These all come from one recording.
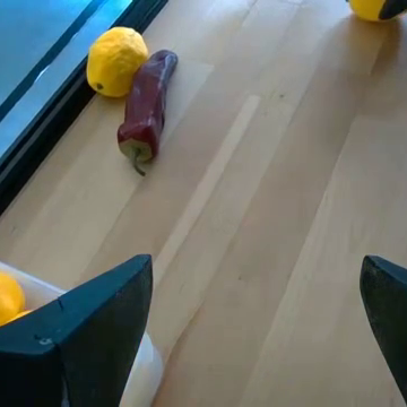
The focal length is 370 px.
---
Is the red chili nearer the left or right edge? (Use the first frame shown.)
left
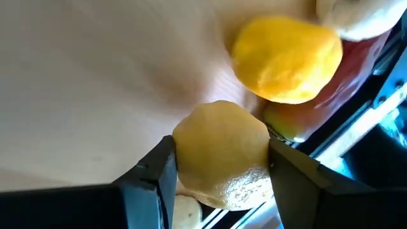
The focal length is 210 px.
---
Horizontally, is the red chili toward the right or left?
right
